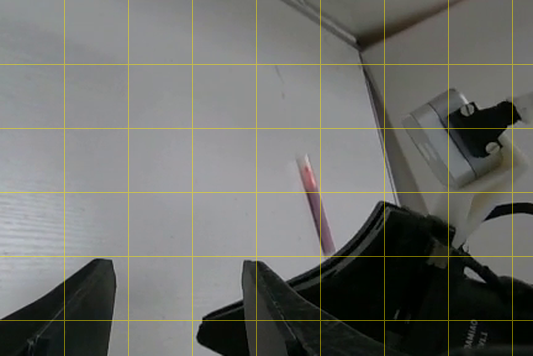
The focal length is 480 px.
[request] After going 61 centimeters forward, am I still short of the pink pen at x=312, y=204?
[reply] no
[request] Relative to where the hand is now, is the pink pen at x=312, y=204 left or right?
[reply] right
